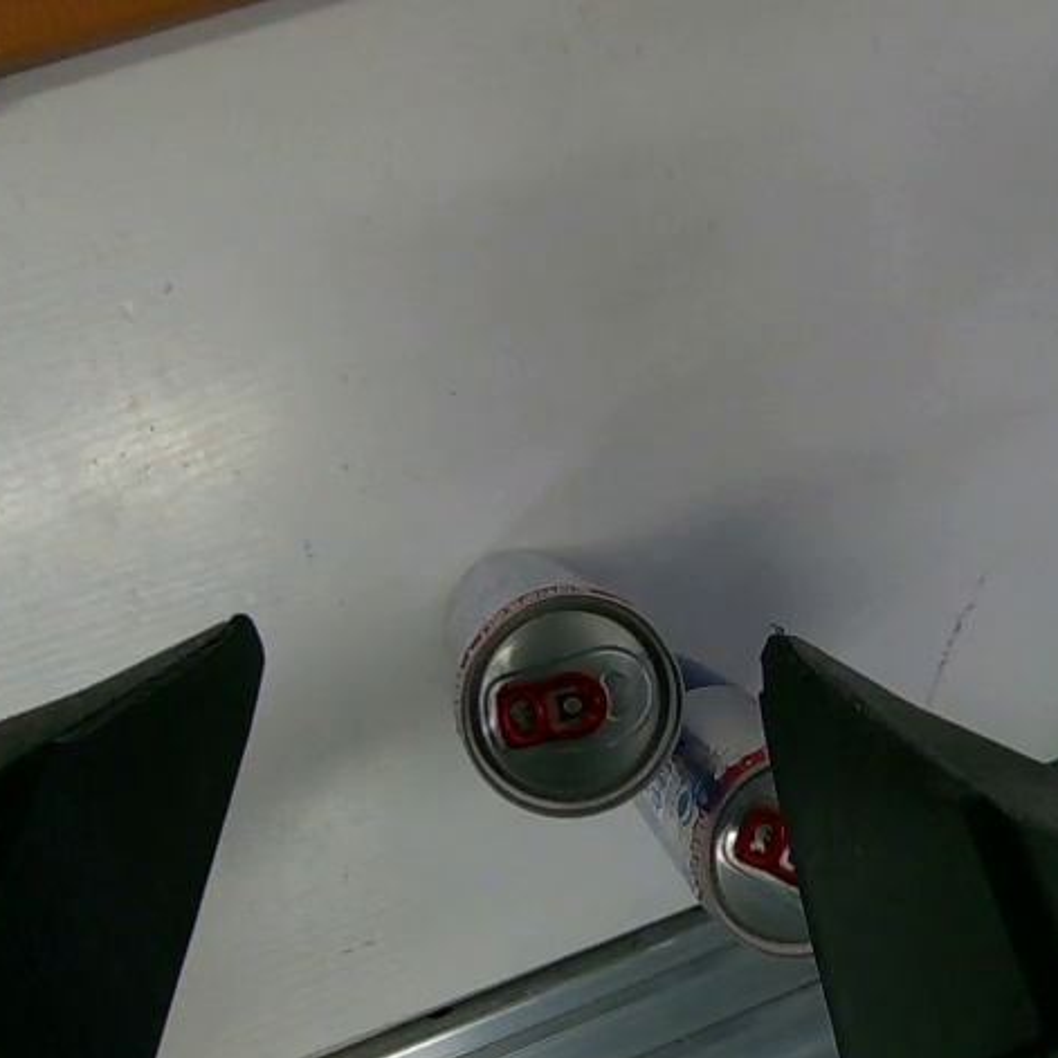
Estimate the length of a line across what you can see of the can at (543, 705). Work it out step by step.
Actual size ≈ 5.0 cm
Endpoints: (497, 787), (606, 593)
Size in the image = √((606 − 497)² + (787 − 593)²) = 223 px
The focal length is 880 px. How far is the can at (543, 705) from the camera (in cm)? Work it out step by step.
Depth = focal length × actual size ÷ size in the image = 880 × 5.0 ÷ 223 = 19.7 cm
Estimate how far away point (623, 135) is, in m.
0.322
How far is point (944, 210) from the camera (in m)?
0.340
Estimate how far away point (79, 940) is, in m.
0.094
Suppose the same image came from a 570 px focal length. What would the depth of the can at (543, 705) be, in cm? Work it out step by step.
Depth = focal length × actual size ÷ size in the image = 570 × 5.0 ÷ 223 = 12.8 cm
